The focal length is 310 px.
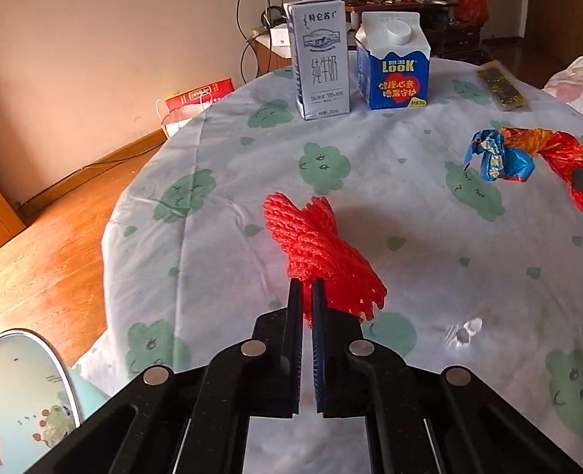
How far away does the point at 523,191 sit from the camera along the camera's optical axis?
0.216 meters

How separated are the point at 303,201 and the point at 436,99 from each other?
9.36 inches

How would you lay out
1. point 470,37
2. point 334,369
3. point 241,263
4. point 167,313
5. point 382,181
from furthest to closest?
point 470,37 → point 382,181 → point 241,263 → point 167,313 → point 334,369

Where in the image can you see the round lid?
[15,410]

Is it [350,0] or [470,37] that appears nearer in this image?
[350,0]

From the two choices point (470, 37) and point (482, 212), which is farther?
point (470, 37)

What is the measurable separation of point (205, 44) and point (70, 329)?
4.666 ft

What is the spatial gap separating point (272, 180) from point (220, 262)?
0.092 m

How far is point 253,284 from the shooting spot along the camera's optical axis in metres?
0.196

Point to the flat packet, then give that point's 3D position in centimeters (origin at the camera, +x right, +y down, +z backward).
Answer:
(502, 87), at (28.1, -19.4, -30.8)

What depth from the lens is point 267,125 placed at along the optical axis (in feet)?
1.071

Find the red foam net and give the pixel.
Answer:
(323, 256)

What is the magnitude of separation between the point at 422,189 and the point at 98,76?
1573 millimetres

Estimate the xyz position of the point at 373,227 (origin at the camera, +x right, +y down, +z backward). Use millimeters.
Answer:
(59, -7, -219)

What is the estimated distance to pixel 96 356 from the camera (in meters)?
0.408

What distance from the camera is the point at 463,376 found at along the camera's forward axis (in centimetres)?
6.4

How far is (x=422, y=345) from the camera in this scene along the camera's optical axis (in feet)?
0.519

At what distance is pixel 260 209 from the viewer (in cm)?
24.1

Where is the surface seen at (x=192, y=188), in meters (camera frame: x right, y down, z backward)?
(-0.088, -0.042, -0.264)

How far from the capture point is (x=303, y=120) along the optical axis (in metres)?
0.329
